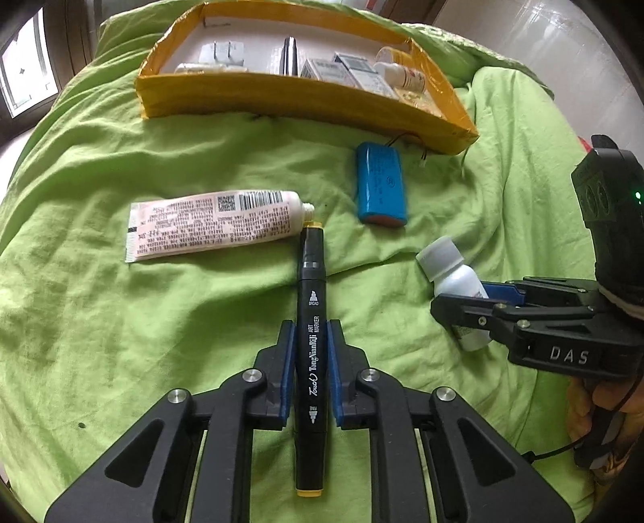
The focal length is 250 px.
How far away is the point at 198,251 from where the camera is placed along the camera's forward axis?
0.379ft

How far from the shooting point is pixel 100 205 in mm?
102

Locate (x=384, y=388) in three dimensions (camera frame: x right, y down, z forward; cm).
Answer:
(2.4, 4.0, 7.1)

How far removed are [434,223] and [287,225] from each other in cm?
11.8

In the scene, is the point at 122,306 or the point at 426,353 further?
the point at 426,353

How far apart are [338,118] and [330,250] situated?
4.44 inches

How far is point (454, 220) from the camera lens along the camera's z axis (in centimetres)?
17.7

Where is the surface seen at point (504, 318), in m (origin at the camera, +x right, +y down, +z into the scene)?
(0.094, 0.026, 0.091)

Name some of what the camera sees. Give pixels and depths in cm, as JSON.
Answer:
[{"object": "black marker", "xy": [311, 342], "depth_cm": 10.7}, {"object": "tube", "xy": [213, 225], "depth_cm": 11.6}, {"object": "yellow tray", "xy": [282, 103], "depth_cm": 15.3}]

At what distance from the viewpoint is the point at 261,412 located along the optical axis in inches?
2.63

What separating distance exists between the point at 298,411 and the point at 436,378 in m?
0.079

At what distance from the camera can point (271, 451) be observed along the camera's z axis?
0.089m

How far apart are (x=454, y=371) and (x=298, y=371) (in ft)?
0.320

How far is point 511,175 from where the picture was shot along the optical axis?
8.38 inches

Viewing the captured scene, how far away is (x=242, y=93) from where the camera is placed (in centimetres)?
14.0

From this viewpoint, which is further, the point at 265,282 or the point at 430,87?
the point at 430,87

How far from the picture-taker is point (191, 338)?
3.88 inches

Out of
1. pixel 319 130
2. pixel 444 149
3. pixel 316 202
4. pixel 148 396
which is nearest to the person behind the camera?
pixel 148 396
